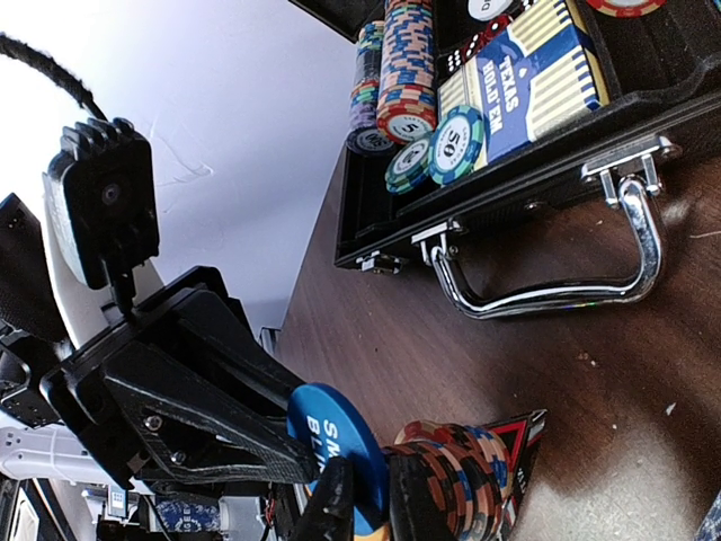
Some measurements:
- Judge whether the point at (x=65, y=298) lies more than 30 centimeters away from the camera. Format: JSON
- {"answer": false}
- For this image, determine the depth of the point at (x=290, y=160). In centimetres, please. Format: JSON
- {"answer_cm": 44.0}
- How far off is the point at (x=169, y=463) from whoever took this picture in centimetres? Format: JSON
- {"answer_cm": 12.8}
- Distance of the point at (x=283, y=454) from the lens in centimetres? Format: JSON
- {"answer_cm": 10.1}
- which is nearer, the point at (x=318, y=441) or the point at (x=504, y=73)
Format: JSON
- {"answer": "point at (x=318, y=441)"}
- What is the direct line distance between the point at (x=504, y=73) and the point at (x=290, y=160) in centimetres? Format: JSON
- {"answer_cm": 33.5}
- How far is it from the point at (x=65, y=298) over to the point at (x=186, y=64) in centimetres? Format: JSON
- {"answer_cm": 33.9}
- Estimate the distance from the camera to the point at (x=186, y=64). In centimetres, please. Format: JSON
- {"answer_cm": 35.1}
